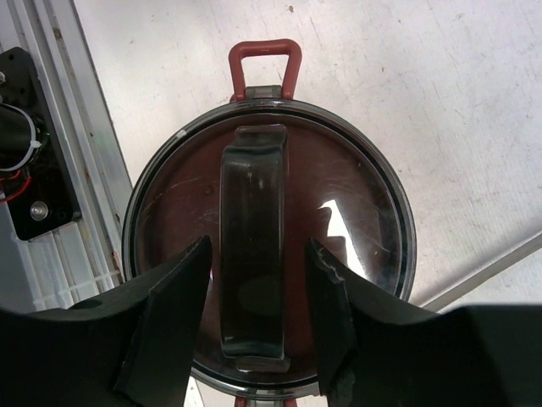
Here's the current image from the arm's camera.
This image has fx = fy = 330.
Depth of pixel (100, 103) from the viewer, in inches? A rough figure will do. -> Roughly 14 inches.
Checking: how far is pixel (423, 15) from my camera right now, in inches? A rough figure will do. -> Estimated at 12 inches.
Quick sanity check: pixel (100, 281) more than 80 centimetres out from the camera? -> No
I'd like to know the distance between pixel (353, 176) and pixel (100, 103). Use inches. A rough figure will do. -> Straight line: 13 inches.
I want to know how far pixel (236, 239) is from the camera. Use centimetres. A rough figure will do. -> Maybe 13 centimetres.
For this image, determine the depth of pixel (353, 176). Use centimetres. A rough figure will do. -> 16 centimetres, roughly.
